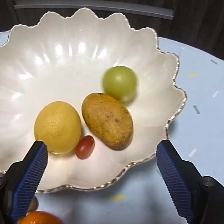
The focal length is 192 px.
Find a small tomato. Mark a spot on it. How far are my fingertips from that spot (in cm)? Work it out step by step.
Where the fingertips would meet: pixel (103, 145), depth ≈ 12.9 cm
Small tomato: pixel (85, 147), depth ≈ 21.6 cm
Forward = object depth - fingertip depth = 21.6 - 12.9 = 8.7 cm
Right of the fingertips ≈ -2.0 cm
Down from the fingertips ≈ 2.7 cm
Total distance = √(forward² + right² + down²) = √(8.7² + (-2.0)² + 2.7²) = 9.3 cm
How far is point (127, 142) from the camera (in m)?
0.211
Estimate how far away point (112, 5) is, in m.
0.574
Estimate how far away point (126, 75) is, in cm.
23.9
